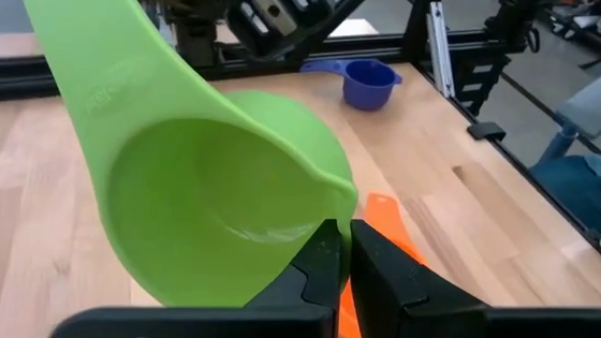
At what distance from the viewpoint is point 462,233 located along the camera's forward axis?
36.4 cm

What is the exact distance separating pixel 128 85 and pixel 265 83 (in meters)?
0.454

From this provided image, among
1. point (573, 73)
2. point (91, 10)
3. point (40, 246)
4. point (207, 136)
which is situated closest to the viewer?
point (91, 10)

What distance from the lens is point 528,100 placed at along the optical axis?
2215 mm

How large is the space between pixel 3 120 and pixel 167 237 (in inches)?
16.93

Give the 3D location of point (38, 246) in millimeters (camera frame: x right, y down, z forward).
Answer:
(-233, 69, 315)

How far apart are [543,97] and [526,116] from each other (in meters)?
0.350

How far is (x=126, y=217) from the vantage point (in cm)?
11.1

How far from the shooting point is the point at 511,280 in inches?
12.93

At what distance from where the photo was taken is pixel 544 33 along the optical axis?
10.093 feet

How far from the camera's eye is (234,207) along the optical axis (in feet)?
0.479

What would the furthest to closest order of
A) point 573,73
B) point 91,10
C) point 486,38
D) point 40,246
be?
point 573,73, point 486,38, point 40,246, point 91,10

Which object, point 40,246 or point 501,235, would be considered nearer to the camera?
point 40,246

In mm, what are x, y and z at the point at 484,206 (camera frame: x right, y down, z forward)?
(216, 44, 395)

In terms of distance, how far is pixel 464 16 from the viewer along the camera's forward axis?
3.154 metres

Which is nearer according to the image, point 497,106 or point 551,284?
point 551,284

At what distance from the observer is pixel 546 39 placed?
9.774 ft

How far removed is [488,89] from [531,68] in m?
2.363

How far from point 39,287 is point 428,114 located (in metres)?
0.499

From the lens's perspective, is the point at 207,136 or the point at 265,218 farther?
the point at 265,218

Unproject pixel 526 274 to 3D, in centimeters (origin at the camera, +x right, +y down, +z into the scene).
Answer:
(22.8, 10.6, 33.5)

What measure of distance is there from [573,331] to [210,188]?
124 mm

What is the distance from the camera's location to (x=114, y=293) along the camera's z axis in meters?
0.291
